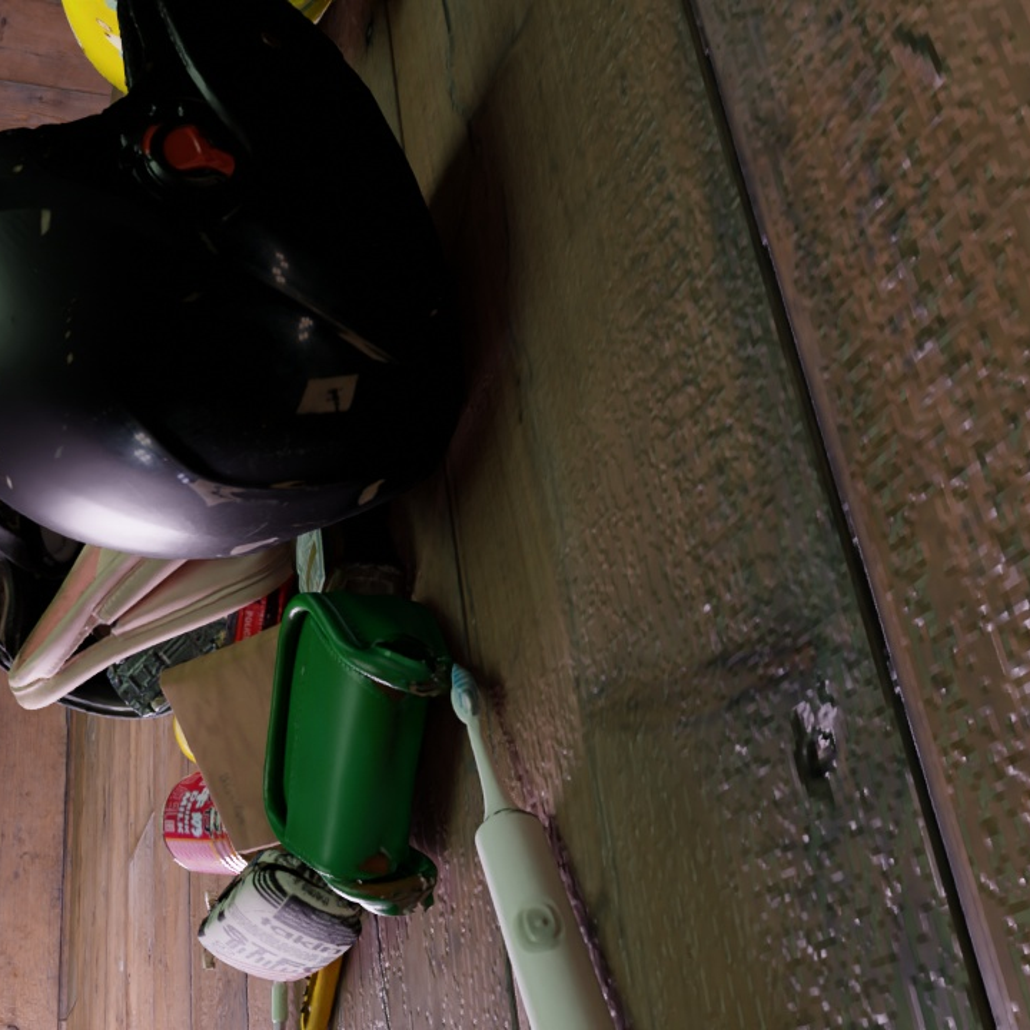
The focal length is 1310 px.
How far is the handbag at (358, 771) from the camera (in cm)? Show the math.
Opposite edges: (392, 595), (368, 911)
Actual span ≈ 14.6 cm
Span in the image = √((392 - 368)² + (911 - 595)²) = 317 px
Distance from the camera = focal length · actual span / span in the image = 1310 · 14.6 / 317 = 60.3 cm
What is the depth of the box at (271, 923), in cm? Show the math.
Opposite edges: (234, 877), (336, 960)
Actual span ≈ 6.8 cm
Span in the image = √((336 - 234)² + (960 - 877)²) = 132 px
Distance from the camera = focal length · actual span / span in the image = 1310 · 6.8 / 132 = 67.5 cm
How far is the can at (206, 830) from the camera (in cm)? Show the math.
Opposite edges: (182, 778), (232, 876)
Actual span ≈ 6.9 cm
Span in the image = √((232 - 182)² + (876 - 778)²) = 110 px
Distance from the camera = focal length · actual span / span in the image = 1310 · 6.9 / 110 = 82.2 cm
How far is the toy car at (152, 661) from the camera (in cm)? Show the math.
Opposite edges: (106, 677), (234, 616)
Actual span ≈ 10.4 cm
Span in the image = √((234 - 106)² + (677 - 616)²) = 142 px
Distance from the camera = focal length · actual span / span in the image = 1310 · 10.4 / 142 = 95.9 cm
